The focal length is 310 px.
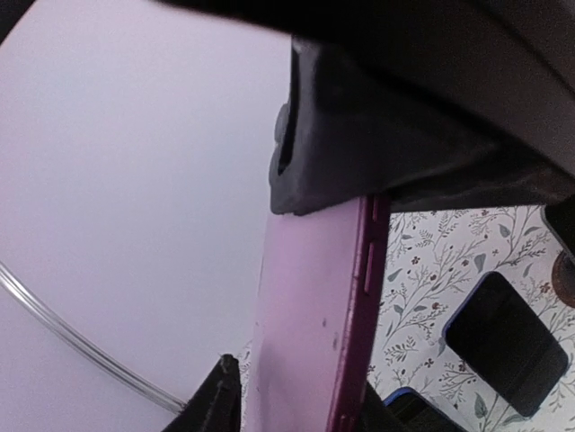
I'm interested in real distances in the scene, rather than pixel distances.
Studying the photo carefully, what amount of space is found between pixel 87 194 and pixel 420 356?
0.684 metres

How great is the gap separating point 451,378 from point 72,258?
747mm

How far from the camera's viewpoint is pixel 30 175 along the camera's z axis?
52.7cm

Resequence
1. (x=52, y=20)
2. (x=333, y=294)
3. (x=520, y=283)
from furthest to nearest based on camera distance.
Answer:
1. (x=52, y=20)
2. (x=520, y=283)
3. (x=333, y=294)

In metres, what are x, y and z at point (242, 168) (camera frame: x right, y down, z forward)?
(-0.089, -0.089, 0.632)

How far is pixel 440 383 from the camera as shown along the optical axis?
0.964 ft

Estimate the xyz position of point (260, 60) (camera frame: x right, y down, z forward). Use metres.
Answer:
(-0.053, -0.323, 0.605)

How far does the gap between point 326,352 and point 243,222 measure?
23.63 inches

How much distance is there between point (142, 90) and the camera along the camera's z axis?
56.0 cm

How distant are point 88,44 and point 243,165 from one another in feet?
1.493

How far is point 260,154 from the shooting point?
636mm

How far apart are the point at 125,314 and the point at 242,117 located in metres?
0.523

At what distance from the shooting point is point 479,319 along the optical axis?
7.65 inches

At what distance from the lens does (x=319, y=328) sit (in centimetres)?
6.5

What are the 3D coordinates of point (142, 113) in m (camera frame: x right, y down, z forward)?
(-0.295, -0.202, 0.568)

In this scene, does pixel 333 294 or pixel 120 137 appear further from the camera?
pixel 120 137

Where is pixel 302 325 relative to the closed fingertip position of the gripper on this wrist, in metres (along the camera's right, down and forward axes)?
(0.004, -0.023, -0.020)

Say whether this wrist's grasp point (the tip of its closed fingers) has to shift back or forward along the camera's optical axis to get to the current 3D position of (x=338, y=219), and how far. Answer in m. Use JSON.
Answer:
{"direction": "back", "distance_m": 0.030}

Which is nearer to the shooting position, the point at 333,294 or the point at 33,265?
the point at 333,294

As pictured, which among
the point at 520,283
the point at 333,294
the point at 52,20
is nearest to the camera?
the point at 333,294

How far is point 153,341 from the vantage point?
0.654m

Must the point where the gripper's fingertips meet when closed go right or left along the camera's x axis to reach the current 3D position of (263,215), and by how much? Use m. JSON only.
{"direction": "left", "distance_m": 0.046}

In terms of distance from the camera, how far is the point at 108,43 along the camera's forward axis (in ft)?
1.710

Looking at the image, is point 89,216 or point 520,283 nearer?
point 520,283

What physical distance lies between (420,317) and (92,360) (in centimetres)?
73.0

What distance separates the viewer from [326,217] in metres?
0.070

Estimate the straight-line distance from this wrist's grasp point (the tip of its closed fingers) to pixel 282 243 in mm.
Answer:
42
